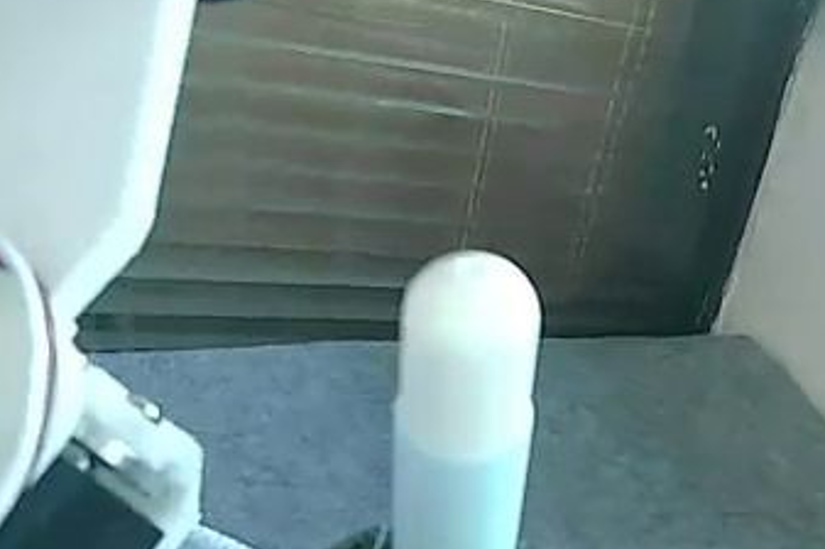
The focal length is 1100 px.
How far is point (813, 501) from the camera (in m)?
0.585
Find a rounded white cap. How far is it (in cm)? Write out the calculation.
Location: (473, 307)
Edges: (401, 350), (535, 358)
Apparent size = √((535 − 401)² + (358 − 350)²) = 134 px
Actual size ≈ 1.3 cm
Distance = focal length × actual size ÷ apparent size = 1100 × 1.3 ÷ 134 = 10.7 cm
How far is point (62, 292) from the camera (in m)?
0.121
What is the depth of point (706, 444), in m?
0.615
